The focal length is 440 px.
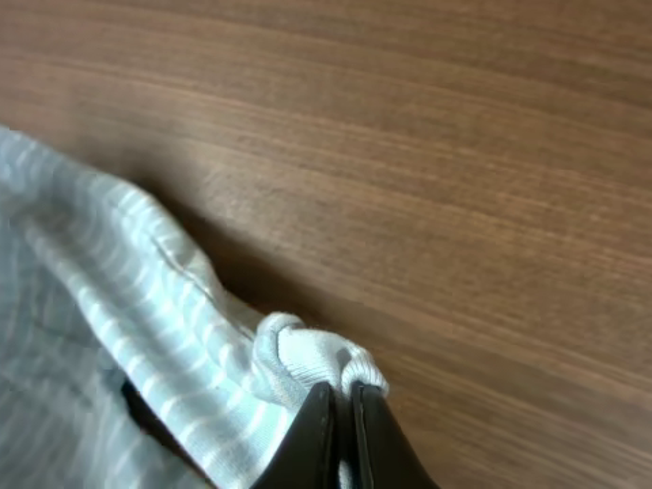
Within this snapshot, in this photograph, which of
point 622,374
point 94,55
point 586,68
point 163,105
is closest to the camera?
point 622,374

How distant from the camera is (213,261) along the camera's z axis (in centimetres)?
21.4

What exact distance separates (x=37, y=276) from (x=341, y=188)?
6.25 inches

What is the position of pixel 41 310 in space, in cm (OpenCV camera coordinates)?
(-14.1, 3.3, 22.6)

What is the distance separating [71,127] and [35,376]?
13.6cm

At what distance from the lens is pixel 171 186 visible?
22.9cm

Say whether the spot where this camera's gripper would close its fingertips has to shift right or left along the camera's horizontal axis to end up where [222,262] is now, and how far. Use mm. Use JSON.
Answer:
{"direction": "left", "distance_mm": 55}

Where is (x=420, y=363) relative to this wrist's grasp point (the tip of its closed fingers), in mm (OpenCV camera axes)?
(33, 14, 83)

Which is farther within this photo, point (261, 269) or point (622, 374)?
point (261, 269)

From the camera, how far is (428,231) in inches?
7.41

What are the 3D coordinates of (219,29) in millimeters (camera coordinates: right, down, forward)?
(-58, -118, 243)

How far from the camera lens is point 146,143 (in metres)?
0.240

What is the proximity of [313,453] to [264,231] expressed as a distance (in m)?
0.153

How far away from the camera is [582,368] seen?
0.528 feet

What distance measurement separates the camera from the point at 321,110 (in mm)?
215

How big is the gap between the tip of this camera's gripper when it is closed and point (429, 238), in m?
0.107

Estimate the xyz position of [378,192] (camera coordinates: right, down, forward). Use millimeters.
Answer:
(24, -24, 198)

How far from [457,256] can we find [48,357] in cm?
20.2

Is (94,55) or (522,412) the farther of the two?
(94,55)

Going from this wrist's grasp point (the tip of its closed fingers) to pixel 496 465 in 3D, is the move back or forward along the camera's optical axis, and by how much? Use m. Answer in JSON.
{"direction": "forward", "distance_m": 0.068}

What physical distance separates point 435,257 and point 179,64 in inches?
6.86

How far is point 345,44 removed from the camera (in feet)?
0.719

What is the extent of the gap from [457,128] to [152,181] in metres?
0.154

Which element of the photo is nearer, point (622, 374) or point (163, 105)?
point (622, 374)

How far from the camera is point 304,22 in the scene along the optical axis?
0.229 metres

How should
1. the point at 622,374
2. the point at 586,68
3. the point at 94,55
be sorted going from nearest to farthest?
the point at 622,374
the point at 586,68
the point at 94,55

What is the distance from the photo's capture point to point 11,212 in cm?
22.6
